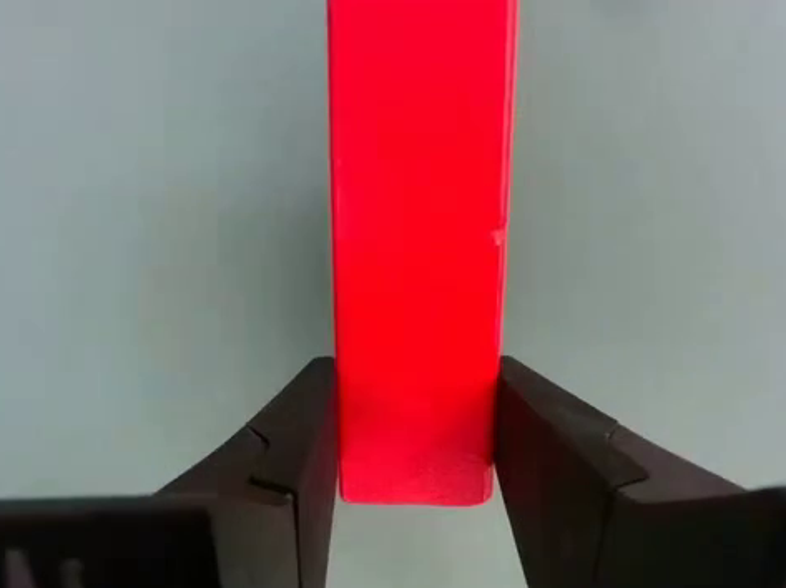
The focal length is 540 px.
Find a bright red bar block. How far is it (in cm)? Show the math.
Pixel: (419, 50)
Endpoints: (334, 252), (504, 252)
Span in pixels = 504 - 334 = 170 px
Actual span ≈ 2.8 cm
Distance = focal length * actual span / span in pixels = 540 * 2.8 / 170 = 8.9 cm
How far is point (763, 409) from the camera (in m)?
0.13
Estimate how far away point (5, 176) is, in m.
0.14
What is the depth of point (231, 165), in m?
0.13
